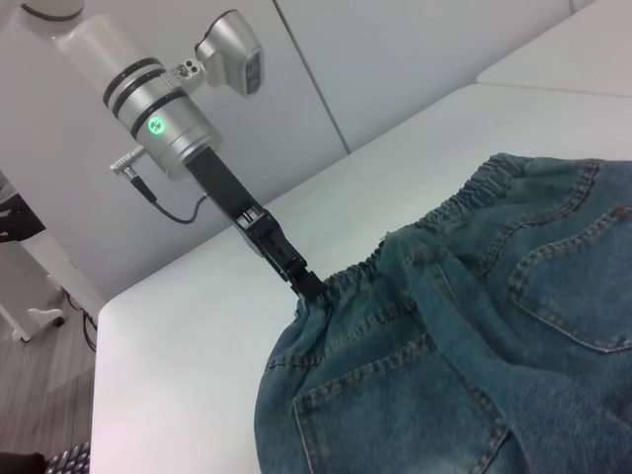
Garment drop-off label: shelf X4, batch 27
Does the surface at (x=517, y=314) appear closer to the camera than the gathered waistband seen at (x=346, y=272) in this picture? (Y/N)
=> Y
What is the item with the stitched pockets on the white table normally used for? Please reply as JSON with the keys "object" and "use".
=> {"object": "trousers or similar garment", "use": "worn as clothing on the lower body"}
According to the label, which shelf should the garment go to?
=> The garment should go to shelf X4.
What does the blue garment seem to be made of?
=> Denim fabric
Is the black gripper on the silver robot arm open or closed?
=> It looks closed.
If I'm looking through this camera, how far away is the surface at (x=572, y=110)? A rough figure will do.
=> 60 cm
